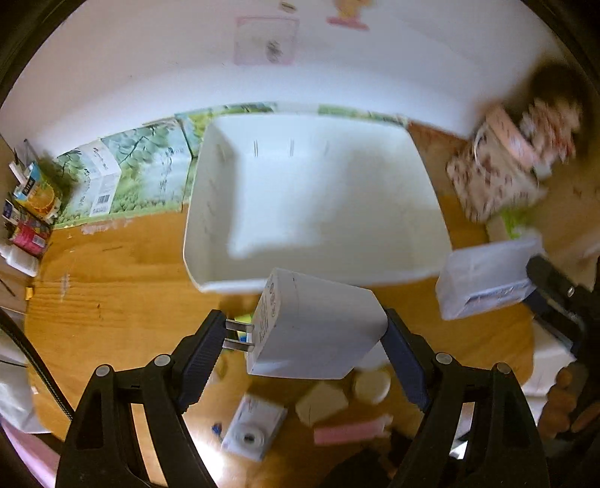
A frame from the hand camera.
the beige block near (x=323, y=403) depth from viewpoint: 227 millimeters
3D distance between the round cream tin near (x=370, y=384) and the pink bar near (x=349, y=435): 74 millimeters
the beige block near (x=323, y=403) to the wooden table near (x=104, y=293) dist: 346 millimeters
